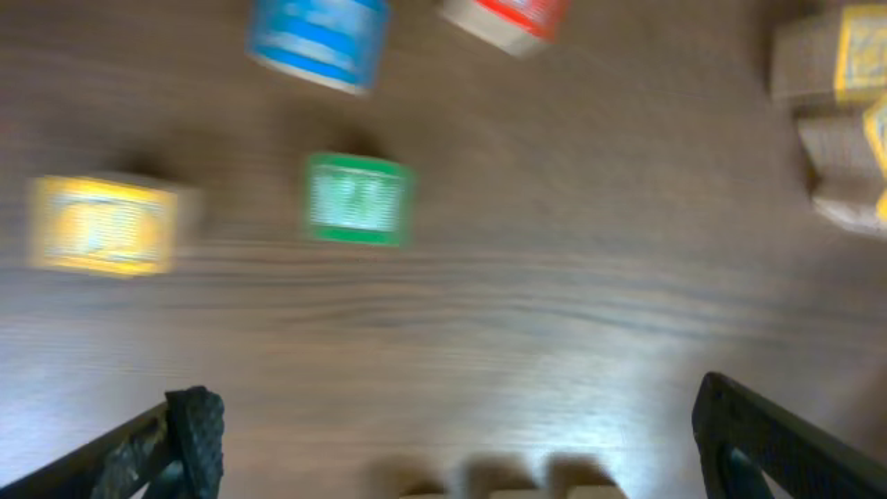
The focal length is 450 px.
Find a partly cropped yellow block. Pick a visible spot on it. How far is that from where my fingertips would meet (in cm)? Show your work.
Where the fingertips would meet: pixel (440, 409), depth ≈ 9.5 cm
Partly cropped yellow block: pixel (106, 228), depth ≈ 15.1 cm
Forward = object depth - fingertip depth = 15.1 - 9.5 = 5.6 cm
Right of the fingertips ≈ -11.4 cm
Down from the fingertips ≈ -4.1 cm
Distance = √(forward² + right² + down²) = √(5.6² + (-11.4)² + (-4.1)²) = 13.3 cm
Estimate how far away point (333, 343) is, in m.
0.205
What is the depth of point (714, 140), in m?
0.215
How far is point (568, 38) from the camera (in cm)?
19.4
